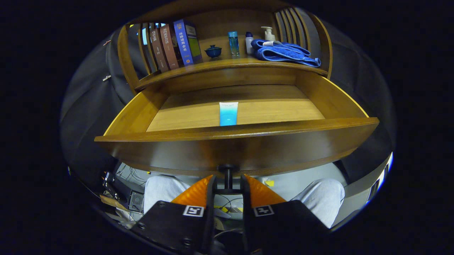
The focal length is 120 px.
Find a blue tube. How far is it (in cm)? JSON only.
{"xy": [228, 114], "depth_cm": 26.4}
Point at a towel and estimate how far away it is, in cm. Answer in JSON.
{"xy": [283, 52], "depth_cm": 20.1}
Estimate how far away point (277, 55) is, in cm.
21.5
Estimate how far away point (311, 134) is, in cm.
9.1
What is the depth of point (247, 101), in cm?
29.8
